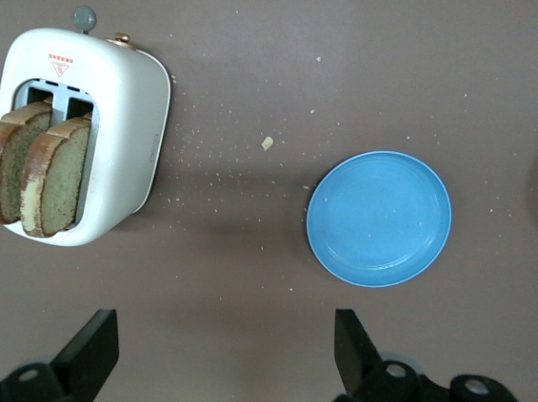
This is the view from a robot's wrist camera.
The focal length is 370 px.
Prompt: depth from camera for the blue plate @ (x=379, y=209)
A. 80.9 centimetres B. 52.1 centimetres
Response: B

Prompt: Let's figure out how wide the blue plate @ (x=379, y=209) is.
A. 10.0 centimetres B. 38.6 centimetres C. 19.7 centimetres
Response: C

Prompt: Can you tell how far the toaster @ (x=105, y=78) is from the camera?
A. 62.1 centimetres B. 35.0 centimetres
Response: B

